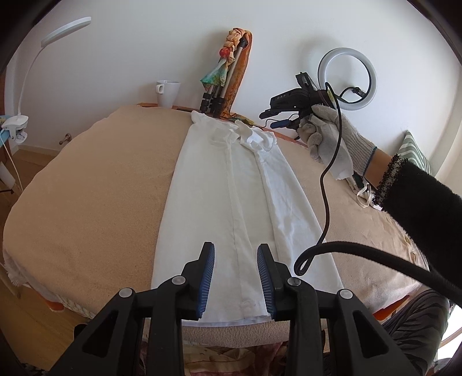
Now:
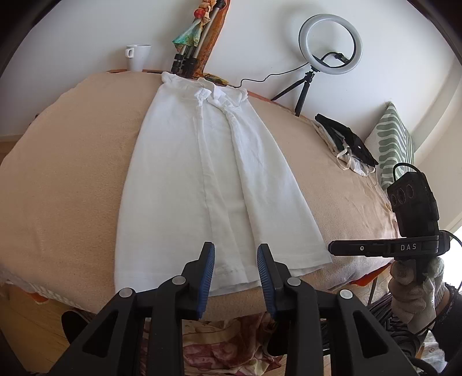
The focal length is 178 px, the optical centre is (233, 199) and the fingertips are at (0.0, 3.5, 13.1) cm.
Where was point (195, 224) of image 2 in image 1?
[224, 263]
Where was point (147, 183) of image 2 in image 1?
[182, 224]
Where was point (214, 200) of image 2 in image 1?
[242, 243]
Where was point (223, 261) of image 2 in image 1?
[248, 296]
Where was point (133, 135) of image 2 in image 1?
[167, 175]
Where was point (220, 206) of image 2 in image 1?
[247, 248]
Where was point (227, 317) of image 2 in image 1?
[245, 345]
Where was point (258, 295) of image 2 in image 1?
[275, 327]
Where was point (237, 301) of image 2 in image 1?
[256, 331]
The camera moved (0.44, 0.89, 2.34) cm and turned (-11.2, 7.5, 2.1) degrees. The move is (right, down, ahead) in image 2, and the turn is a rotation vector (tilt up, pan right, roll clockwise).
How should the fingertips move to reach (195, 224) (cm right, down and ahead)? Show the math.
Match in image 1: (224, 263)
Lens distortion: small
Corrected for the turn = (224, 263) rotated by (11.2, -7.5, -2.1) degrees = (203, 227)
Shift in x = 203 - 195 = 8 px, too small to triangulate
Depth by eye: about 16.3 cm
Right of the camera = (x - centre x) * depth / focal length = (195 - 233) * 16.3 / 178 = -3.5 cm
Down from the camera = (y - centre y) * depth / focal length = (224 - 199) * 16.3 / 178 = 2.3 cm
Offset = (right, down, depth) - fingertips = (-3.5, 2.3, 16.3) - (0.0, 3.5, 13.1) = (-3.5, -1.2, 3.2) cm
Would closing now pinch that exact spot? no
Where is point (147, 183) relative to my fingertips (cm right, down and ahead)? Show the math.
Match in image 1: (182, 224)
Lens distortion: too large to triangulate
Depth by eye: about 16.8 cm
Right of the camera: about -8.8 cm
Down from the camera: about -1.6 cm
Offset = (right, down, depth) - fingertips = (-8.8, -1.6, 16.8) - (0.0, 3.5, 13.1) = (-8.8, -5.1, 3.7) cm
Would closing now pinch that exact spot? no
